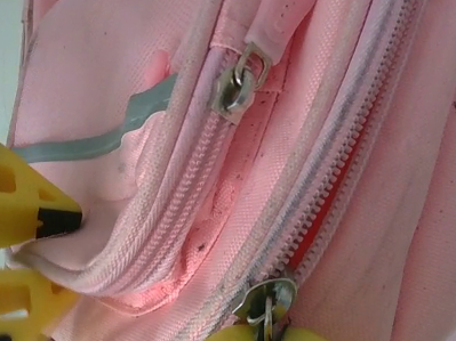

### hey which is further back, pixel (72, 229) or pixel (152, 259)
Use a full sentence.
Of pixel (72, 229) and pixel (152, 259), the one sitting further away is pixel (72, 229).

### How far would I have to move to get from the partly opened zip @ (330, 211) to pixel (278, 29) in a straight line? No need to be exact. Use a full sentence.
The straight-line distance between the partly opened zip @ (330, 211) and pixel (278, 29) is 4 cm.

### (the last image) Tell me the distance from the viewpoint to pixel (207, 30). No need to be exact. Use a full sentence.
The camera sees pixel (207, 30) at a depth of 10 cm.

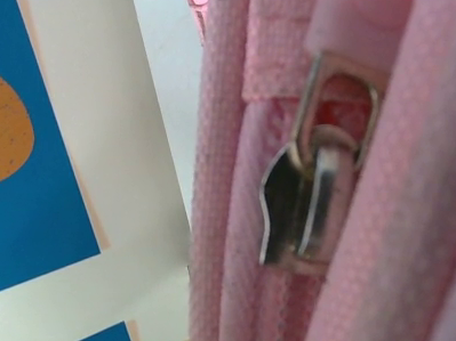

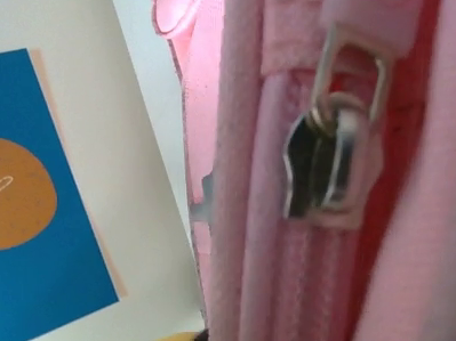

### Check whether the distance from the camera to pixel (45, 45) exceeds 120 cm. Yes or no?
No.

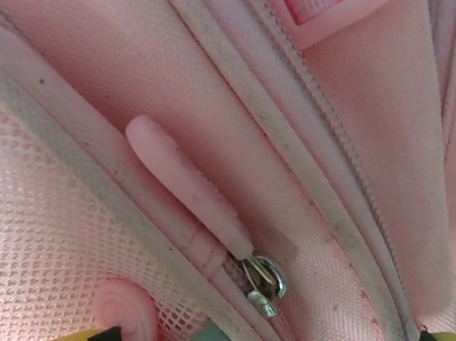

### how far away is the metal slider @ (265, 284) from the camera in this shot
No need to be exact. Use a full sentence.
In this image, the depth of the metal slider @ (265, 284) is roughly 9 cm.

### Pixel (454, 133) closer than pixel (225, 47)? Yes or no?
No.

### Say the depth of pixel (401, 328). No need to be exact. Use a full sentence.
Pixel (401, 328) sits 9 cm from the camera.

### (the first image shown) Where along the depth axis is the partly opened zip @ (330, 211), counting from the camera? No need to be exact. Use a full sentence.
Seen from the camera, the partly opened zip @ (330, 211) lies at a depth of 10 cm.

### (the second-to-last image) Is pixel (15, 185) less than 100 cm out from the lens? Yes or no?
Yes.

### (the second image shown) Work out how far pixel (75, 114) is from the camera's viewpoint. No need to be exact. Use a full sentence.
Pixel (75, 114) sits 64 cm from the camera.

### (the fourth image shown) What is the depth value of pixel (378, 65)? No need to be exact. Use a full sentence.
The camera sees pixel (378, 65) at a depth of 10 cm.

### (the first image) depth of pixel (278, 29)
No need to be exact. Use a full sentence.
The distance from the camera to pixel (278, 29) is 11 cm.

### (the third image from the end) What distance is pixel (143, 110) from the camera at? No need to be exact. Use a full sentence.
Measured from the camera, pixel (143, 110) is 67 cm away.

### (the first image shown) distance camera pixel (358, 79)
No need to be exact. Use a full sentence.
The picture puts pixel (358, 79) at a depth of 9 cm.

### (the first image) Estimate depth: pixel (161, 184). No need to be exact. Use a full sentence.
From where the picture was taken, pixel (161, 184) is about 11 cm away.

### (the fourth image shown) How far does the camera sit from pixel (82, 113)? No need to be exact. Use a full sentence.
Pixel (82, 113) sits 9 cm from the camera.

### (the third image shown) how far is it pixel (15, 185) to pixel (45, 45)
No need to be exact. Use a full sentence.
A straight line from pixel (15, 185) to pixel (45, 45) would be 21 cm long.

